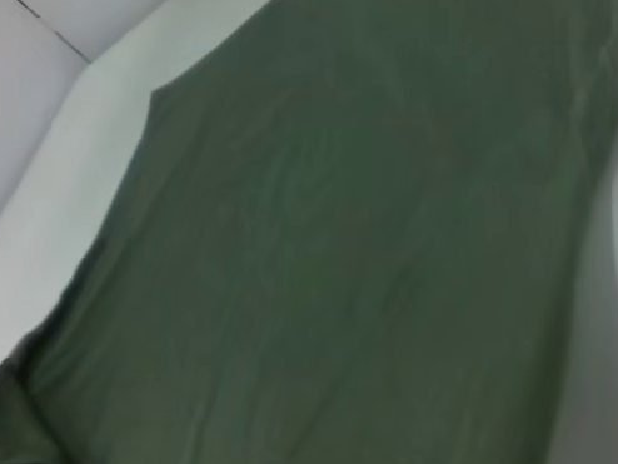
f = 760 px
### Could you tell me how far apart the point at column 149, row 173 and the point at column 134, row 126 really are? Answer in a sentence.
As the crow flies, the point at column 149, row 173 to the point at column 134, row 126 is 6.1 inches.

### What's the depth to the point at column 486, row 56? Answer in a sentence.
The distance between the lens and the point at column 486, row 56 is 17.7 inches.

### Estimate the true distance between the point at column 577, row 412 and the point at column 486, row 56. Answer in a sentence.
The point at column 577, row 412 and the point at column 486, row 56 sit about 9.4 inches from each other.

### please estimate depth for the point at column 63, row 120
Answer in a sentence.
From the viewpoint of this photo, the point at column 63, row 120 is 46.6 inches away.

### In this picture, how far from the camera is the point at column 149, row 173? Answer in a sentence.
The point at column 149, row 173 is at a depth of 29.5 inches.

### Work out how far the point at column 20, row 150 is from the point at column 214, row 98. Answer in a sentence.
Going straight from the point at column 20, row 150 to the point at column 214, row 98 covers 22.0 inches.

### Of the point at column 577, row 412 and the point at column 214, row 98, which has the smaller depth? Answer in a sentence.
Of the two, the point at column 577, row 412 and the point at column 214, row 98, the one nearest the camera is the point at column 577, row 412.

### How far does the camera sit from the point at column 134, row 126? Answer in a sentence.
The scene depth at the point at column 134, row 126 is 34.8 inches.

